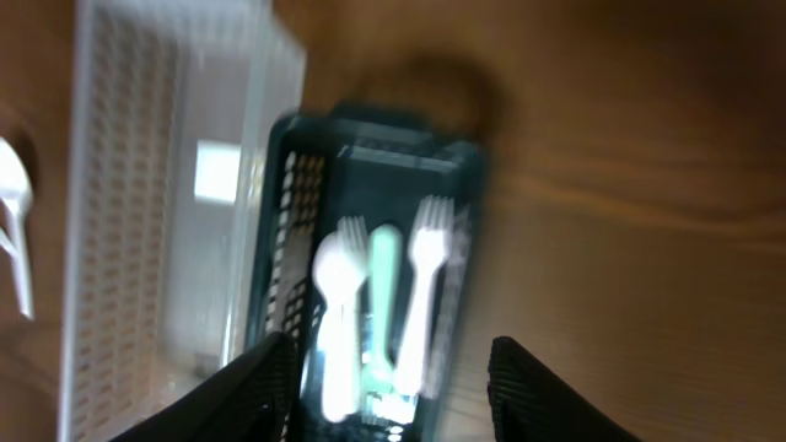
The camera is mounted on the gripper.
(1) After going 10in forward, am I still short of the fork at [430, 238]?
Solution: Nope
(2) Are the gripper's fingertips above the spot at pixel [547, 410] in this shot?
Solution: Yep
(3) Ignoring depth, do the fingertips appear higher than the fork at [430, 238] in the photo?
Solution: Nope
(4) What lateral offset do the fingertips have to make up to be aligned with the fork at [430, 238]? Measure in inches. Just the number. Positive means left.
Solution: -1
